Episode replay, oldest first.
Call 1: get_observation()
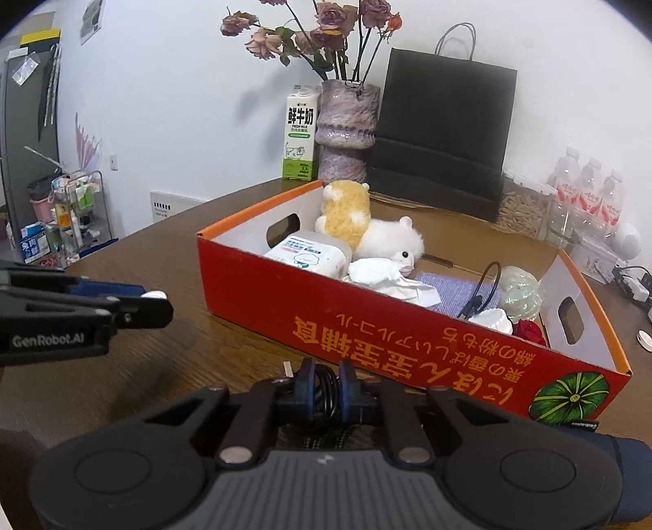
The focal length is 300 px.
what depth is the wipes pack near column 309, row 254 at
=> 0.256 m
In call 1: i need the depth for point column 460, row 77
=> 0.408 m
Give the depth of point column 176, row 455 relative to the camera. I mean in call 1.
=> 0.051 m
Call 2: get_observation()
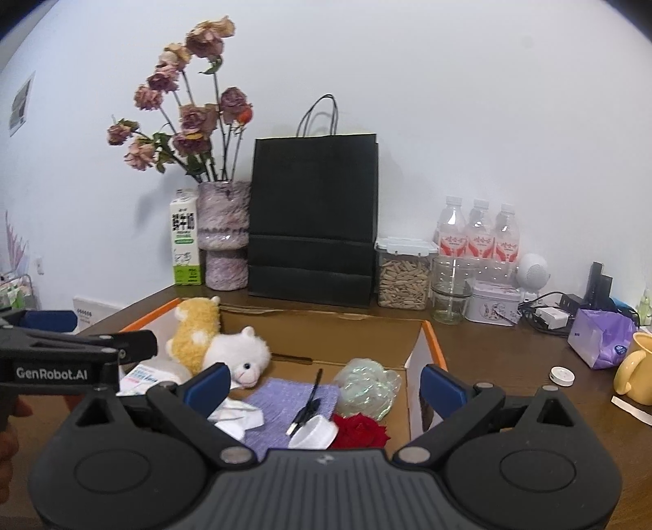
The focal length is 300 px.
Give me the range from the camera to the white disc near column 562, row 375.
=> 0.316 m
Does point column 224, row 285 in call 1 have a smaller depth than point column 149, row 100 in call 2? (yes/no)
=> Yes
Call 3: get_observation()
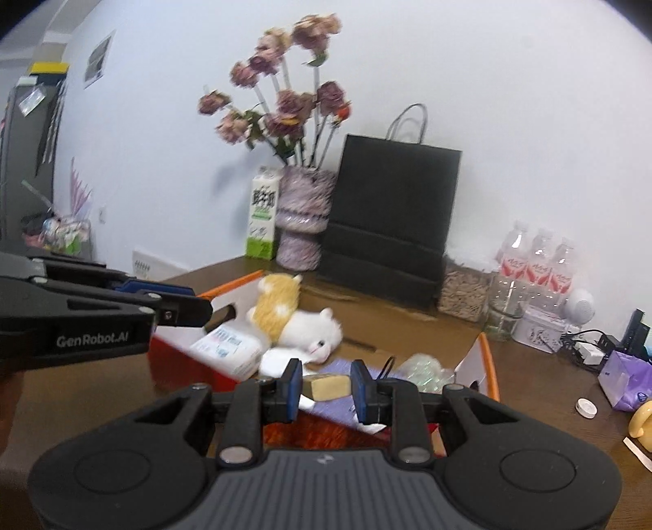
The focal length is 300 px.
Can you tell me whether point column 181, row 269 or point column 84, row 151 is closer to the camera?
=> Point column 181, row 269
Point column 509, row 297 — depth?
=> 0.524 m
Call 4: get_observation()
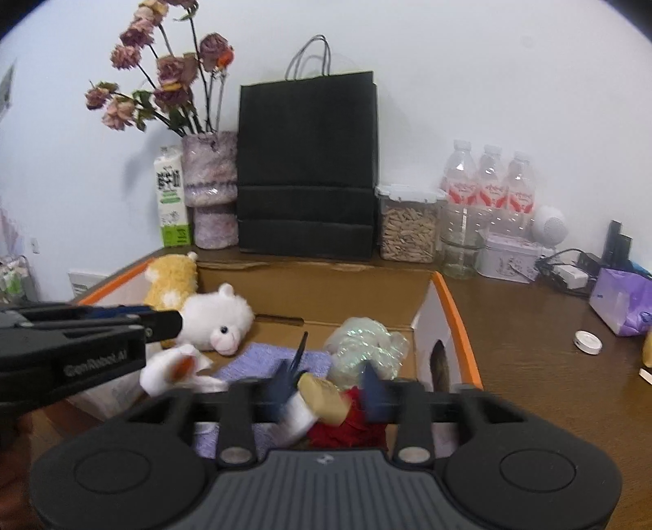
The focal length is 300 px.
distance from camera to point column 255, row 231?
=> 0.548 m
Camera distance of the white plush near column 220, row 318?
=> 0.269 m
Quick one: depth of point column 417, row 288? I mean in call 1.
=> 0.245 m
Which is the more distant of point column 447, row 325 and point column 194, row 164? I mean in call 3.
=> Point column 194, row 164
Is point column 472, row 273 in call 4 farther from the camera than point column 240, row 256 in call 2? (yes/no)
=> No
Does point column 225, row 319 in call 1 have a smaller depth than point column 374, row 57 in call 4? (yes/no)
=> Yes
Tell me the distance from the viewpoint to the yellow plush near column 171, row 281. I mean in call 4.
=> 0.277 m
